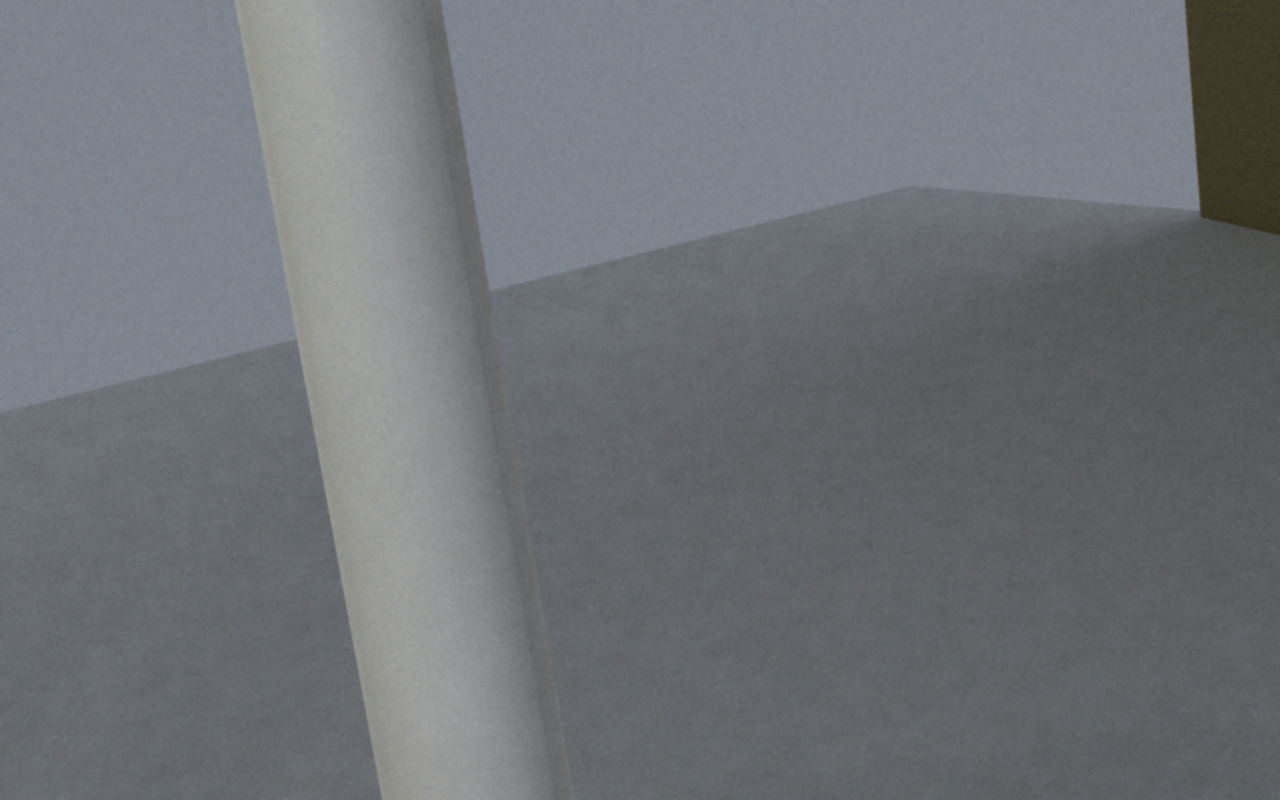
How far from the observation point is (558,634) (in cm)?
362.1

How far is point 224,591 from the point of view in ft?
13.23

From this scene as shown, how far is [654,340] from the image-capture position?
5.45 meters

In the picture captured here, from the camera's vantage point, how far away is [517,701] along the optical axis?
0.52 m

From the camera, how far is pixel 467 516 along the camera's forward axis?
508mm

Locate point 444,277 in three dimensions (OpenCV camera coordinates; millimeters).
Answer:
(-39, -24, 500)

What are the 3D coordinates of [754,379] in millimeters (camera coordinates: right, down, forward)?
(226, -40, 4986)

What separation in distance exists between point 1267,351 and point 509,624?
4345 mm

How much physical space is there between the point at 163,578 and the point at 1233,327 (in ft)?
6.97

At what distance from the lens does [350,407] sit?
50.4cm

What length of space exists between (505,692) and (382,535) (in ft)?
0.14

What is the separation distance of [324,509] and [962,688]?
5.154 ft

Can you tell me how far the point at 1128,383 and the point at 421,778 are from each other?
164.57 inches

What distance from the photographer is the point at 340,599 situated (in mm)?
3915

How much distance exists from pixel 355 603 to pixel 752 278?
17.981ft

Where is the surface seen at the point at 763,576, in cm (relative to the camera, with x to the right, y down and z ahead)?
(18.4, 26.3, 376.2)

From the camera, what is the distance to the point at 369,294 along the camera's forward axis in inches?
19.54

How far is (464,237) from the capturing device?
504 millimetres
